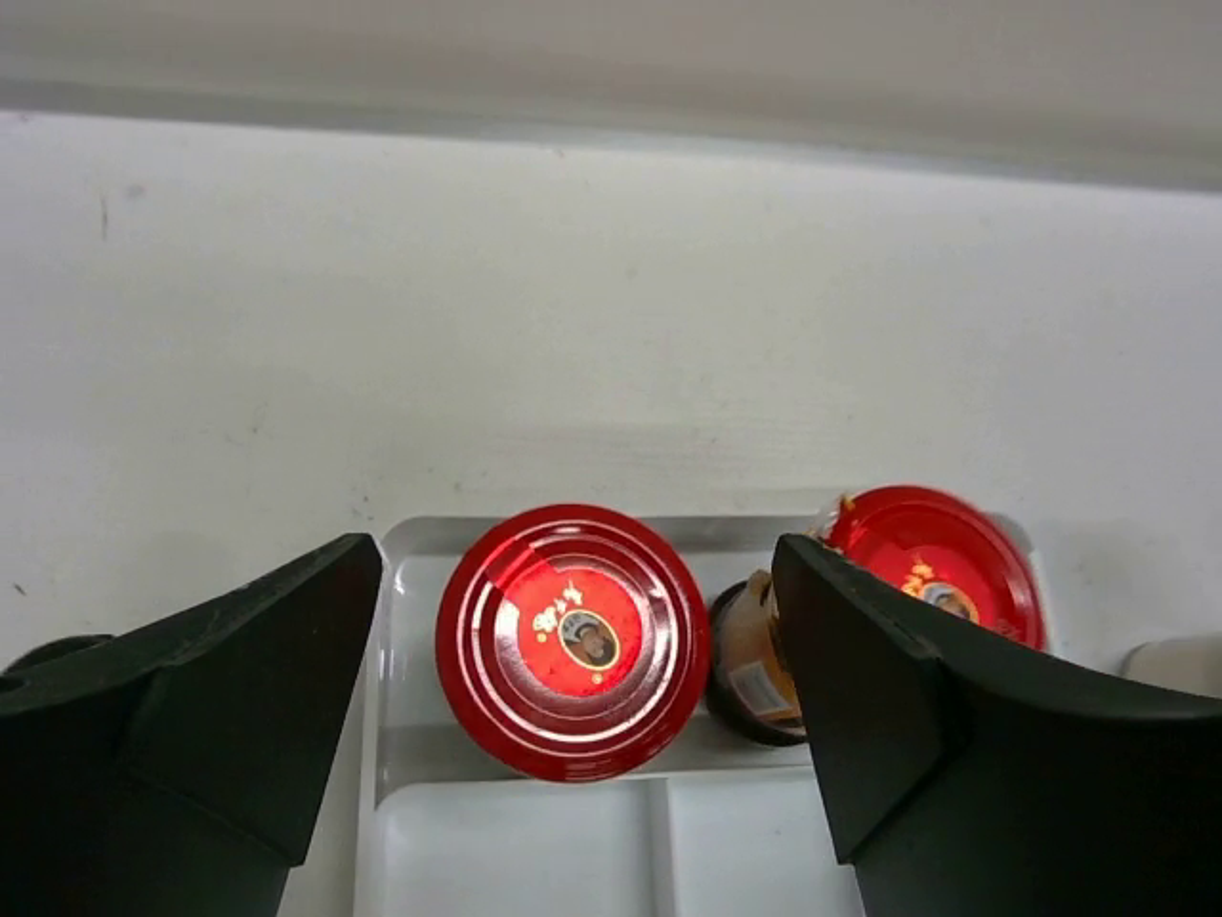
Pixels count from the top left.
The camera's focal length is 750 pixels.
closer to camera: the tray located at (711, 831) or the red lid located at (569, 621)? The red lid is in front.
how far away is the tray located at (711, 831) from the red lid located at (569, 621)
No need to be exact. Roughly 16 centimetres in a straight line.
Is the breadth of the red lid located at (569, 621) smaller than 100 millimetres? Yes.
